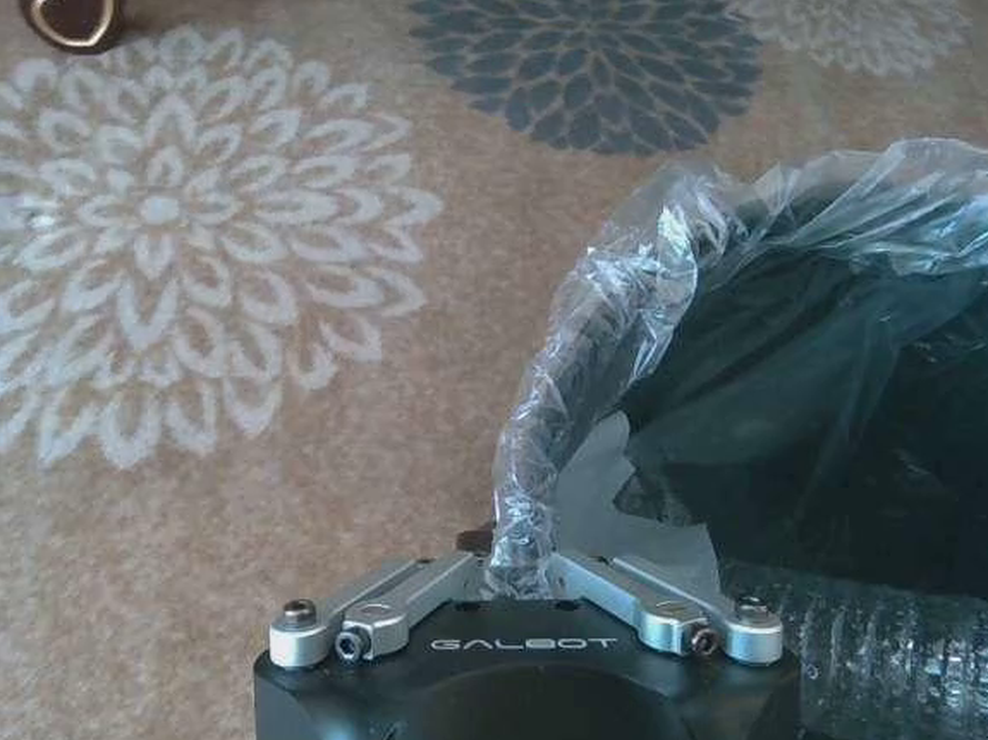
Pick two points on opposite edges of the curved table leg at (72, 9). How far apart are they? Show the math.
Actual span ≈ 8.3 cm
Edge pixels: (21, 9), (122, 9)
Span in the image = 122 - 21 = 101 px
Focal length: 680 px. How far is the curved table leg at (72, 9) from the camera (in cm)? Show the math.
Depth = focal length * actual span / span in the image = 680 * 8.3 / 101 = 55.9 cm
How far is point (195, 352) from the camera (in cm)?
49.2
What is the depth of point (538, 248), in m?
0.571
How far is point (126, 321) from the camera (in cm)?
49.7
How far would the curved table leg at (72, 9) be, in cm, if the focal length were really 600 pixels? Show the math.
Depth = focal length * actual span / span in the image = 600 * 8.3 / 101 = 49.3 cm
